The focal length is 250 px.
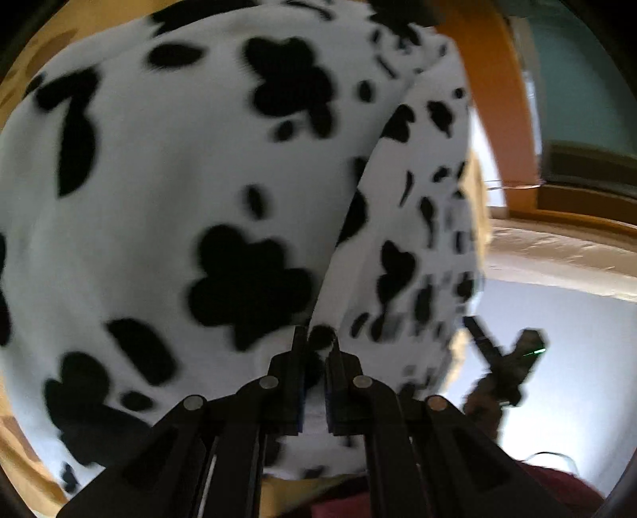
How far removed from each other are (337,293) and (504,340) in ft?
3.89

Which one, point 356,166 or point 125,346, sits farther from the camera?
point 356,166

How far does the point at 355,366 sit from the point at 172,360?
0.09 m

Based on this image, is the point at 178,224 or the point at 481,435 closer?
the point at 481,435

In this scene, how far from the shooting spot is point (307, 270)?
139 mm

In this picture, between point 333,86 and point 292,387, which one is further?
point 333,86

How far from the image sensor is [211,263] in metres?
0.12

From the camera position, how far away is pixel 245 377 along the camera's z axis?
12.7 centimetres

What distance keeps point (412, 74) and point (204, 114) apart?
0.564 feet

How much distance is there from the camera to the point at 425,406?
65 millimetres

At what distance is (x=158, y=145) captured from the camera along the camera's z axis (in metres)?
0.08

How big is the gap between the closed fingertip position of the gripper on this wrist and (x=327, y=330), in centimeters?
1.5

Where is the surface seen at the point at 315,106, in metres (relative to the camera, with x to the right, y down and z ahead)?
(0.000, -0.093, 0.118)

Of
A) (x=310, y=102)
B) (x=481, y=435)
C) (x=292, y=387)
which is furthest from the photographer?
(x=310, y=102)

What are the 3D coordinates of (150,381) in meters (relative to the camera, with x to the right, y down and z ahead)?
(-0.085, 0.057, 0.096)

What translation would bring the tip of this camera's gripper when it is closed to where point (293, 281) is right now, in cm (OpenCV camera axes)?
(-1.2, -2.8, 0.6)

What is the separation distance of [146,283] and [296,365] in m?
0.08

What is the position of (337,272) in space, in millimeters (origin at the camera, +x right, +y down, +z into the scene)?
(12, 1, 126)

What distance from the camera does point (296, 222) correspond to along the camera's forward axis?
0.429 feet

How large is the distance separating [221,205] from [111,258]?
0.197ft

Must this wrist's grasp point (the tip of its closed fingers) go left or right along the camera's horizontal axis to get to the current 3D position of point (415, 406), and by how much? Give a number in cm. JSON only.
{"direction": "right", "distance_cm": 3.4}

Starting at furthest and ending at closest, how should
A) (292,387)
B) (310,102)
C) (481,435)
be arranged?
(310,102) > (292,387) > (481,435)

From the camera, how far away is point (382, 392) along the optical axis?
73mm

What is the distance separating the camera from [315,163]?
0.421ft

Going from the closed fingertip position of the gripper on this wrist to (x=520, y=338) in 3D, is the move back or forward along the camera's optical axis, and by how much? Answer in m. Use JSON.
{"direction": "forward", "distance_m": 0.133}

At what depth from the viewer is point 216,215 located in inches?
4.33

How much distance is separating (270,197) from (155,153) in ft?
0.21
